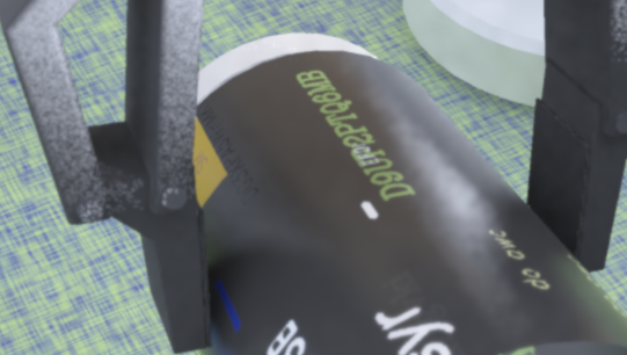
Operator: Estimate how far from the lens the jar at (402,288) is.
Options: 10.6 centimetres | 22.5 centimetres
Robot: 22.5 centimetres
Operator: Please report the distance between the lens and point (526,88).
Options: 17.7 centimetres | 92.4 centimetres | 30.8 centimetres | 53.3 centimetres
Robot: 53.3 centimetres
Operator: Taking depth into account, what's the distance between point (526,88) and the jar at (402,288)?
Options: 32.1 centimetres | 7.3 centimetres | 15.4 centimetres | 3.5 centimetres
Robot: 32.1 centimetres
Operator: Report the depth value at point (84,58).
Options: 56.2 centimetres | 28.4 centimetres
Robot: 56.2 centimetres
